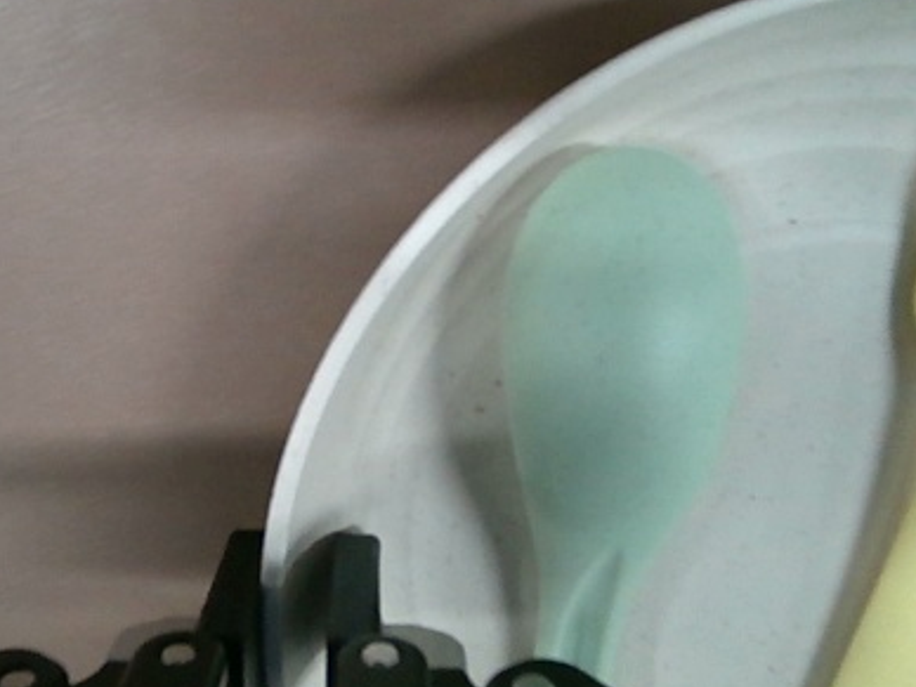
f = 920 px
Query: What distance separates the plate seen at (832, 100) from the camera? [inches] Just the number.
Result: 5.5
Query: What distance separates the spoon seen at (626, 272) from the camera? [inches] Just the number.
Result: 5.7
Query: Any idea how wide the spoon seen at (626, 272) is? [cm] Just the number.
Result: 3.7
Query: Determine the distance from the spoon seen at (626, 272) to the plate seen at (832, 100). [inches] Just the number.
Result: 1.6
